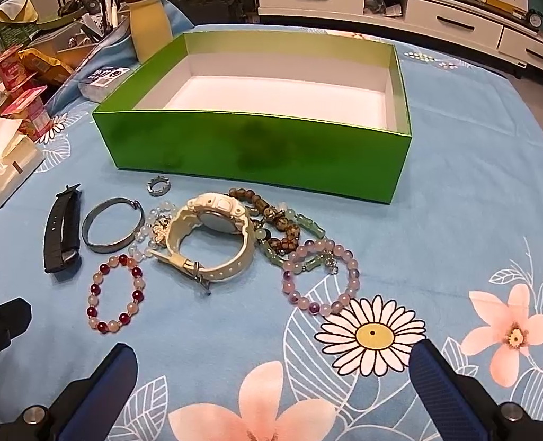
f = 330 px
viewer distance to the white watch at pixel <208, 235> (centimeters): 25.6
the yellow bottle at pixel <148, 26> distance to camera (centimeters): 44.3
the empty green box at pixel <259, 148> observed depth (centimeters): 25.6
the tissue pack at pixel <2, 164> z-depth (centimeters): 28.3
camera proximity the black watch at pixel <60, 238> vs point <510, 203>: black watch at pixel <60, 238>
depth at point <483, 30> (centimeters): 135.1
